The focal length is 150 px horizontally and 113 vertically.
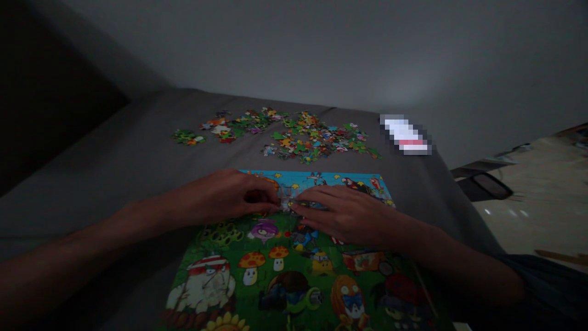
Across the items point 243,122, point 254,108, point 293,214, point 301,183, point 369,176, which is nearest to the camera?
point 293,214

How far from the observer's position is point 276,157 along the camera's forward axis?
284mm

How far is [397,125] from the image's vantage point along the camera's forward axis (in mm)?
373

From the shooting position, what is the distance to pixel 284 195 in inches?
9.34

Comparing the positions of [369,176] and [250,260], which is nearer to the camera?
[250,260]

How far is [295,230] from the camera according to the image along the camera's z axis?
205mm

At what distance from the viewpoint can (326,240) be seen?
7.90 inches

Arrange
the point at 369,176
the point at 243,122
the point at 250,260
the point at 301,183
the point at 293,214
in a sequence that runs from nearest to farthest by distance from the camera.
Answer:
the point at 250,260 < the point at 293,214 < the point at 301,183 < the point at 369,176 < the point at 243,122

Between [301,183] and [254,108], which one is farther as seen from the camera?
[254,108]

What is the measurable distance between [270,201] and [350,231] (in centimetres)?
11.6

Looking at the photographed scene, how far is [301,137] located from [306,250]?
0.264 metres

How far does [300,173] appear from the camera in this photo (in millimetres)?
268

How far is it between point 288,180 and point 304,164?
5.5cm

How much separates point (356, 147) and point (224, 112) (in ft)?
1.037

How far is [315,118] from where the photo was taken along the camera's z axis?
37.0 centimetres

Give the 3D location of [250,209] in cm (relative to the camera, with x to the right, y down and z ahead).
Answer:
(-6.0, 7.3, 18.5)

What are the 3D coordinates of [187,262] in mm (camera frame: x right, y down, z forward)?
(-124, 143, 164)

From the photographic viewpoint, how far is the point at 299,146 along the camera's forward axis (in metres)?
0.305

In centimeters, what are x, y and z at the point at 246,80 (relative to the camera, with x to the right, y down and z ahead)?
(-13.3, -29.4, 37.9)

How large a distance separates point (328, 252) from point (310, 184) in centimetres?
12.7

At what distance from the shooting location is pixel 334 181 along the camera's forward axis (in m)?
0.266

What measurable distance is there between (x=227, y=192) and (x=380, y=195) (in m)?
0.246

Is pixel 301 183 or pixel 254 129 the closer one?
pixel 301 183
